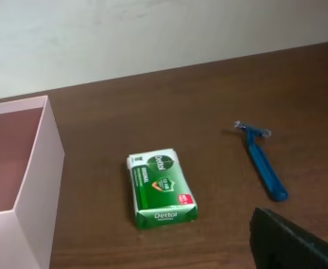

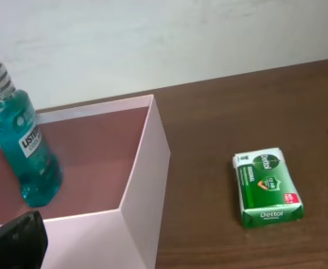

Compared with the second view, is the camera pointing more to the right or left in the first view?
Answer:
right
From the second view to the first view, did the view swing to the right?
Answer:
yes
